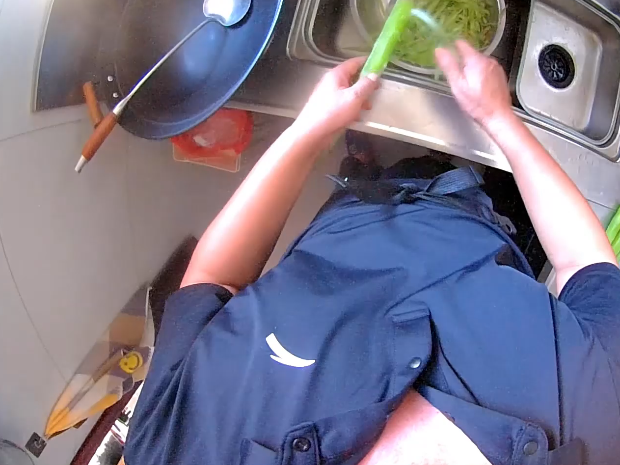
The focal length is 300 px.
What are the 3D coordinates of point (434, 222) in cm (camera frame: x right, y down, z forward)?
(11.9, -0.9, 27.4)

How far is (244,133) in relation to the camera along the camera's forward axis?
26.66 inches

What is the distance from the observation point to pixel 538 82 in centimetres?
48.0

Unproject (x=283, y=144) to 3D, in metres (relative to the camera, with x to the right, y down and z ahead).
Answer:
(-0.032, -0.100, 0.339)

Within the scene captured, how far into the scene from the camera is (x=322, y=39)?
0.682 m

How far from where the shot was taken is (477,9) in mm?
468

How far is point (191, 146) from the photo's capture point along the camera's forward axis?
743 mm

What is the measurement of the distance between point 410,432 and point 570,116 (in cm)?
74.3

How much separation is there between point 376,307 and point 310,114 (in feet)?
0.757

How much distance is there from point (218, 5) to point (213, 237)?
0.412 meters

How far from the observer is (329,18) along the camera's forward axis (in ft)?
2.018

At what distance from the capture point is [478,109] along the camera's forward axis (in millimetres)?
313

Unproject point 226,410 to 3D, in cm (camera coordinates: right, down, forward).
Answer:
(-6.1, 12.1, 17.4)

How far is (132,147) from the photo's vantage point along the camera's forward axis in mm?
641

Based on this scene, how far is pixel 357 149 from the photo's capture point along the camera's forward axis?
122.7 cm
